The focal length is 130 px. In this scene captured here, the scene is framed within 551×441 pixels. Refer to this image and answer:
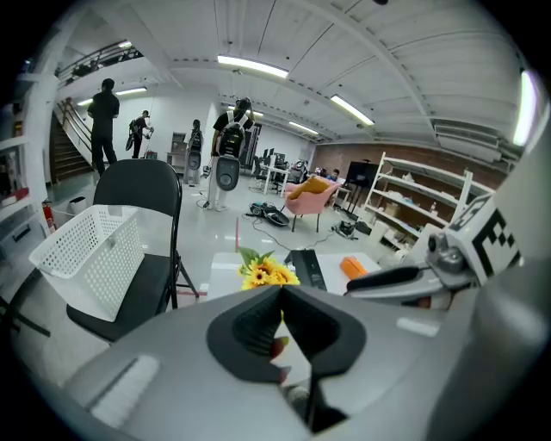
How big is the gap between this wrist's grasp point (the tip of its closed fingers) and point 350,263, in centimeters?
62.8

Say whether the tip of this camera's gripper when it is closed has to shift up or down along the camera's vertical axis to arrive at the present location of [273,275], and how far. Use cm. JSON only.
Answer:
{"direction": "down", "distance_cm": 8.1}

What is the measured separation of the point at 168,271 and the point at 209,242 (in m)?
0.867

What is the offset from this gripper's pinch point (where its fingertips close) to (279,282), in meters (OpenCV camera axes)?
(-0.009, 0.093, 0.183)

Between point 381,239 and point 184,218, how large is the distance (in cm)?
371.0

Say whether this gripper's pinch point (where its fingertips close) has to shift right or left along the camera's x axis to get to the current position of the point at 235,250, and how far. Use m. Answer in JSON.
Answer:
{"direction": "left", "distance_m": 0.442}

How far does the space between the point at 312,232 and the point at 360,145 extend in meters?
4.053

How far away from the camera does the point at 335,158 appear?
4939 millimetres

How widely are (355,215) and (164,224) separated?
174.75 inches

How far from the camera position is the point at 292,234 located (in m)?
1.800

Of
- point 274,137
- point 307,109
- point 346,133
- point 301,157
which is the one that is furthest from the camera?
point 301,157

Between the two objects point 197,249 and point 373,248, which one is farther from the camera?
point 373,248

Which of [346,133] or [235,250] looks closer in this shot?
[235,250]

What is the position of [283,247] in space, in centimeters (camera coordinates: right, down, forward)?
(4.4, 31.0, 146.4)

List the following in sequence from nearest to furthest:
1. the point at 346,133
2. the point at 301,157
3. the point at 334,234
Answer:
the point at 334,234, the point at 346,133, the point at 301,157

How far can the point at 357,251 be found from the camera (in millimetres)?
1795

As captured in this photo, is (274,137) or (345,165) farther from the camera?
(274,137)

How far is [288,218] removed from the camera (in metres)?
2.331

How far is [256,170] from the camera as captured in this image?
332.7 cm

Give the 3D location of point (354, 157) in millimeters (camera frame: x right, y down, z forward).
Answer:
(2662, -2275, 4023)

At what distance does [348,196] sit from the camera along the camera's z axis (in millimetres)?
4070

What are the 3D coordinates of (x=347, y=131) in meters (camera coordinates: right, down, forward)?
(2.522, -3.344, 3.985)

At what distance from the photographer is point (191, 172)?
3.051 metres

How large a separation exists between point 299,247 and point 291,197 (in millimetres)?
740

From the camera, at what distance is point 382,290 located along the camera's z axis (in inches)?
3.96

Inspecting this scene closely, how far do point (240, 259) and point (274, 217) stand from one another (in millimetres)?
1440

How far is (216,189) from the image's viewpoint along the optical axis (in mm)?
1762
